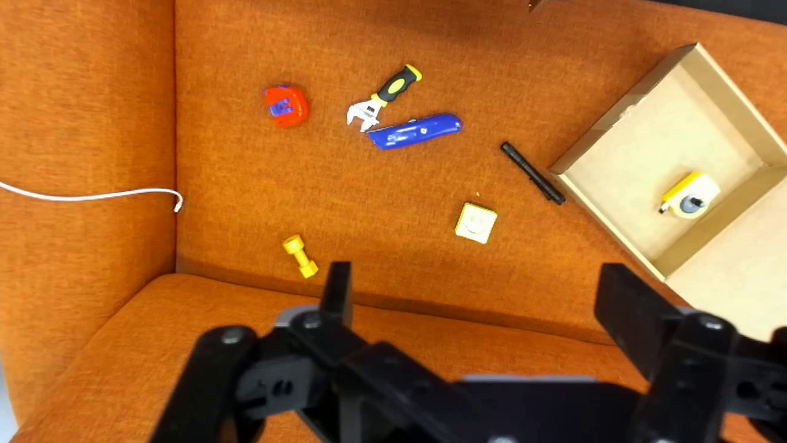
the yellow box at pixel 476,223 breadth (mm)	54
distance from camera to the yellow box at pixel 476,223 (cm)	71
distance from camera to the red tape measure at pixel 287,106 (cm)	67
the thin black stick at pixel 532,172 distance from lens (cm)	68
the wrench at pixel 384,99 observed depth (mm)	677
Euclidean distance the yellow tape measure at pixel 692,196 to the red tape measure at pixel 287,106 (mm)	614
